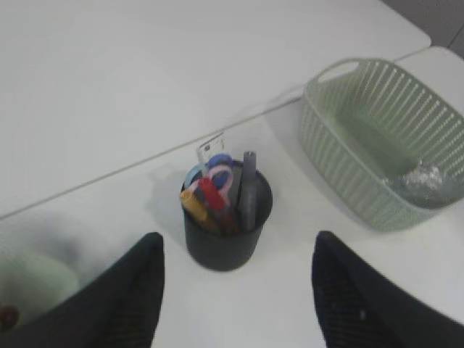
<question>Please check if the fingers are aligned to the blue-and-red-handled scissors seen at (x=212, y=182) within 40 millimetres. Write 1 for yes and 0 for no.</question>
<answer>0</answer>
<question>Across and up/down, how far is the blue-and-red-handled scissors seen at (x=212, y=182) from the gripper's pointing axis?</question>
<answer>21 millimetres left / 57 millimetres down</answer>
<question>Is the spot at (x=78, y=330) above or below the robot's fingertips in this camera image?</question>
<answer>below</answer>
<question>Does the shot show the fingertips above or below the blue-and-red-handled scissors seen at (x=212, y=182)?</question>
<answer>below</answer>
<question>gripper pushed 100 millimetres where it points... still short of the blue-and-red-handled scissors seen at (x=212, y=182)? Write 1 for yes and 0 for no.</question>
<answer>1</answer>
